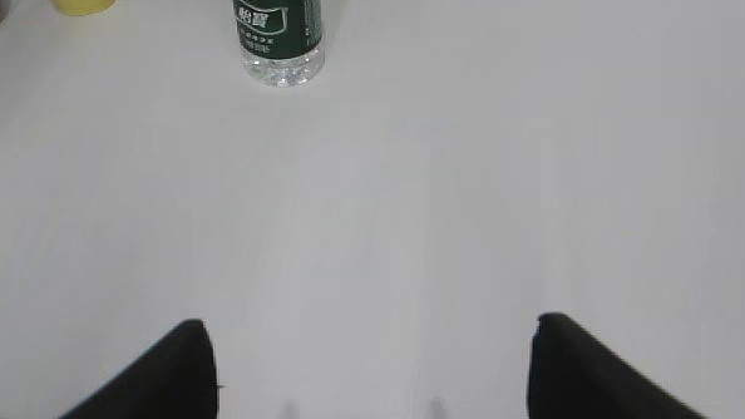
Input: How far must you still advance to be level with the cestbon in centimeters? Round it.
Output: 30
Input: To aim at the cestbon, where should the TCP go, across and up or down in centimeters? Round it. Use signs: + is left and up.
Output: [+6, +4]
